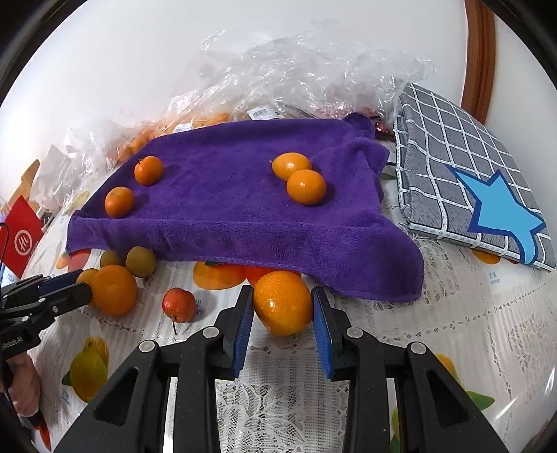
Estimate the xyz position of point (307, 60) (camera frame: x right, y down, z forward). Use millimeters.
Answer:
(42, -286, 261)

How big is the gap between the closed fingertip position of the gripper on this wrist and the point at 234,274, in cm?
4.3

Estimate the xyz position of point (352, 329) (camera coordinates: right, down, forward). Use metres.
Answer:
(0.029, 0.038, 0.079)

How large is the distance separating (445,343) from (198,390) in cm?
14.1

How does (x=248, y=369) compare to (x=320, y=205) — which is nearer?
(x=248, y=369)

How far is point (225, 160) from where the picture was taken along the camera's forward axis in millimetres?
263

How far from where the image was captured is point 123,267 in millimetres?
136

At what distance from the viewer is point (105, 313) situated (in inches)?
5.13

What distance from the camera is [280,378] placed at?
10.1 cm

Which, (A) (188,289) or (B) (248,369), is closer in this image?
(B) (248,369)

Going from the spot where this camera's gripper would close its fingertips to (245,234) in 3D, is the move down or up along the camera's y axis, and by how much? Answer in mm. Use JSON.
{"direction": "up", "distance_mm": 38}

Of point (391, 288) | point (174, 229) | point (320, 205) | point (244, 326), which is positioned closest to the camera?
point (244, 326)

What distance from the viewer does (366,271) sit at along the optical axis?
0.117 meters

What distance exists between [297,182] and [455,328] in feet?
0.551

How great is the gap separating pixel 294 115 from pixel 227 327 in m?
0.305

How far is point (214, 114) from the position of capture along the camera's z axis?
0.335m

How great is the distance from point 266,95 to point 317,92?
0.084m

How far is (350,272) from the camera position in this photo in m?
0.119

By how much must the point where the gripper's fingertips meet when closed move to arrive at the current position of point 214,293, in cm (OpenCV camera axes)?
(-4.8, 0.4, 1.4)

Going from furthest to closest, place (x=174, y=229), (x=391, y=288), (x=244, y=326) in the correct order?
(x=174, y=229)
(x=391, y=288)
(x=244, y=326)

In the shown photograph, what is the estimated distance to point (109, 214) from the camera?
0.196 meters

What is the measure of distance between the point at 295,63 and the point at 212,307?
0.376 m

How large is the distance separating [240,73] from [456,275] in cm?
44.5

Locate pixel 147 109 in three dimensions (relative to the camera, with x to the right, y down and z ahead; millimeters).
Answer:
(-329, -309, 380)

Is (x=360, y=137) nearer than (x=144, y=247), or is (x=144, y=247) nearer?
(x=144, y=247)

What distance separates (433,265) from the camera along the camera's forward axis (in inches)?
5.28

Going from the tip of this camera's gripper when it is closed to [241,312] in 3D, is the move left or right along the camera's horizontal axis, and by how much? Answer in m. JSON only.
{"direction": "left", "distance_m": 0.019}
